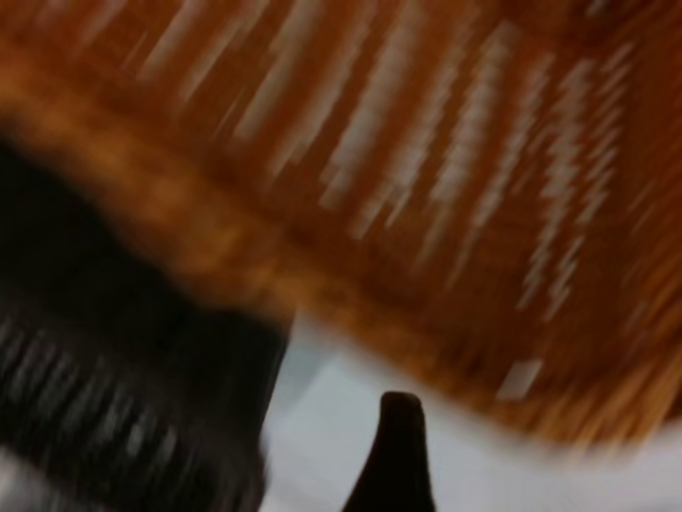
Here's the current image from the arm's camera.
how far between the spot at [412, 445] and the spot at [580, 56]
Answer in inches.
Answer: I get 4.8 inches.
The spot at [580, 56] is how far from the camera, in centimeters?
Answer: Estimated at 17.4 centimeters.
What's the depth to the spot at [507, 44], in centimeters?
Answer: Its depth is about 18.1 centimeters.
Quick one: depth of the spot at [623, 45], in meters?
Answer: Estimated at 0.167 meters.
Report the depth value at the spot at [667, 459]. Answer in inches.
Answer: About 11.1 inches.
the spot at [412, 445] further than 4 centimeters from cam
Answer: Yep.
